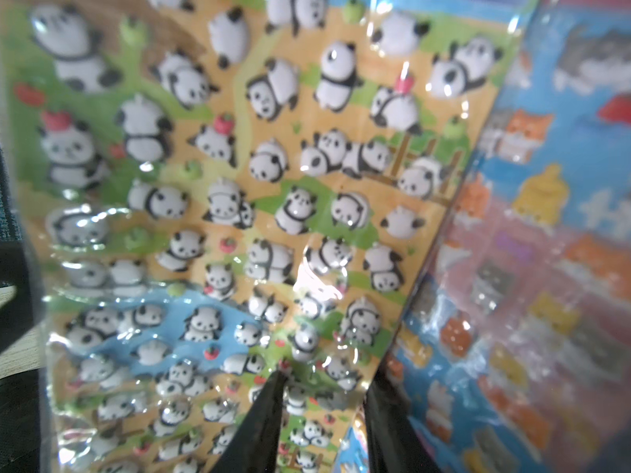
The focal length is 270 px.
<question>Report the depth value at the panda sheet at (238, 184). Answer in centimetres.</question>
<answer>7.0 centimetres</answer>
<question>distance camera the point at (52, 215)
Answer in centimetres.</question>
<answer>6.6 centimetres</answer>
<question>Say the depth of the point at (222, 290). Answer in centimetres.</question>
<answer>8.2 centimetres</answer>
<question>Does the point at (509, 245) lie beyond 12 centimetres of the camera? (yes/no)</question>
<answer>no</answer>
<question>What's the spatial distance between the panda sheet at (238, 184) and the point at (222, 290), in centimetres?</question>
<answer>3.1 centimetres</answer>
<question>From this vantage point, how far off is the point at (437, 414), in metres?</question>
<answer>0.075 metres</answer>
